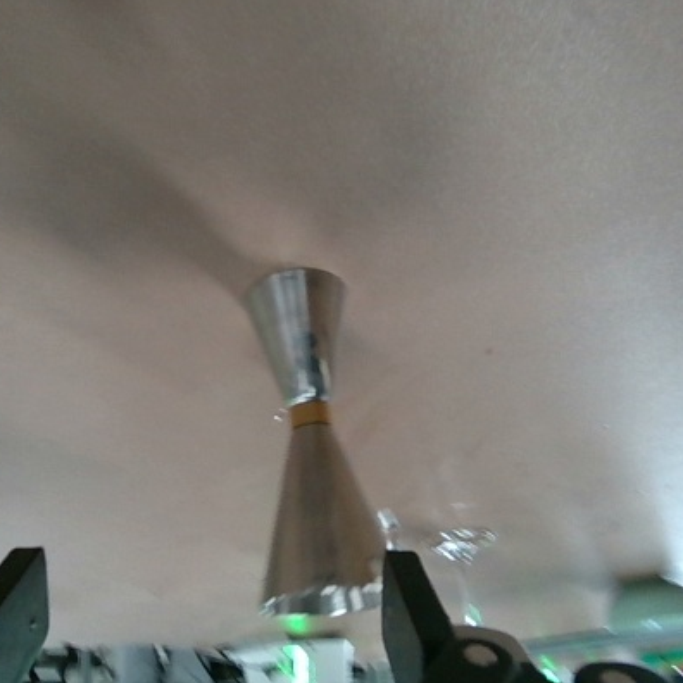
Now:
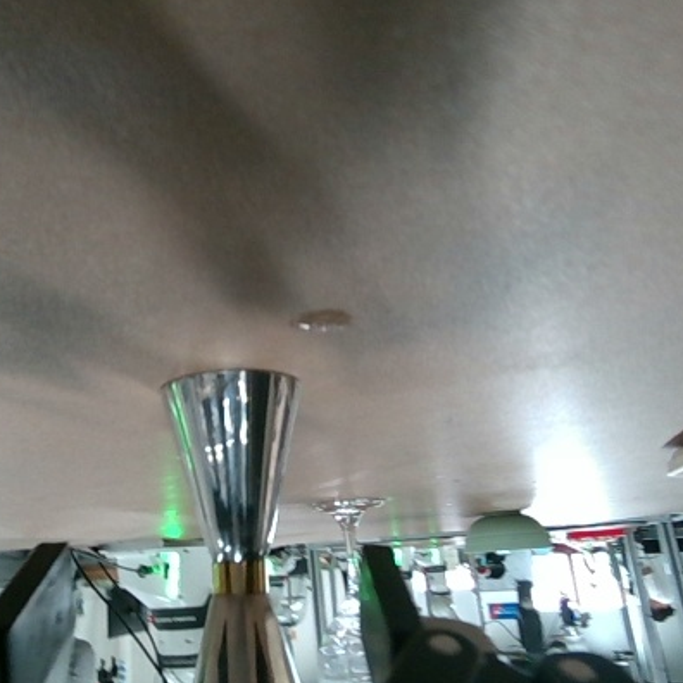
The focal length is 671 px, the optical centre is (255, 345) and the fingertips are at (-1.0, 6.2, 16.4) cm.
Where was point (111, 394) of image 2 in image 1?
[207, 313]
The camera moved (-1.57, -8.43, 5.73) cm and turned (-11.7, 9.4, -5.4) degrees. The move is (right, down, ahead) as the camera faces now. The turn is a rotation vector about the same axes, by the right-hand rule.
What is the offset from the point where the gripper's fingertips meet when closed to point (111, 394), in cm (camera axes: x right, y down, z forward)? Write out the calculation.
Match in image 1: (207, 313)
Lens distortion: small
Corrected for the turn = (207, 313) rotated by (11.7, -9.4, 5.4) degrees = (101, 159)
Parallax in y = 159 - 394 = -235 px
Pixels from centre = 159 - 345 = -186 px
Depth = (focal length × move down - pixels from centre × move ahead) / parallax = (671 × (-8.43) - (-186) × 5.73) / (-235) = (-5656.53 - (-1065.78)) / (-235) = -4590.75 / (-235) = 19.5 cm
Right of the camera = (x - centre x) × depth / focal length = (111 - 255) × 19.5 / 671 = -4.2 cm
Down from the camera = (y - centre y) × depth / focal length = (394 - 345) × 19.5 / 671 = 1.4 cm
From the fingertips = (right, down, depth) - fingertips = (-4.2, 1.4, 19.5) - (-1.0, 6.2, 16.4) = (-3.2, -4.8, 3.1) cm
Between the fingers? no
